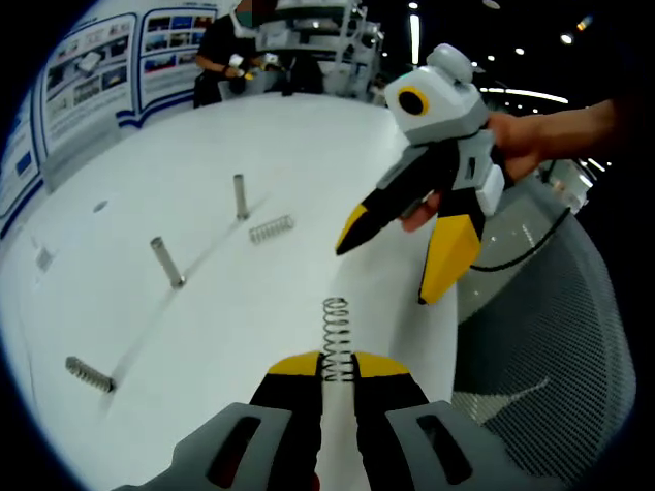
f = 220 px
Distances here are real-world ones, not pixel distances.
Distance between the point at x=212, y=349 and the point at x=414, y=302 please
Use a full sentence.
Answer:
The vector from the point at x=212, y=349 to the point at x=414, y=302 has a length of 0.192 m.
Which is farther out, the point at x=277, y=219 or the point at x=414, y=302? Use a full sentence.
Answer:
Of the point at x=277, y=219 and the point at x=414, y=302, the more remote from the camera is the point at x=277, y=219.
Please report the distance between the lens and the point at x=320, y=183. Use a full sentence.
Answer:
As far as I can tell, the point at x=320, y=183 is 0.343 m from the camera.
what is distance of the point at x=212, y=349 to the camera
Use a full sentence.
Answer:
The z-distance from the camera to the point at x=212, y=349 is 0.144 m.
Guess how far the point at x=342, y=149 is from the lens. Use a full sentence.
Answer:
The range from the camera to the point at x=342, y=149 is 0.477 m.
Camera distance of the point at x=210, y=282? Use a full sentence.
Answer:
The camera sees the point at x=210, y=282 at a depth of 0.188 m.
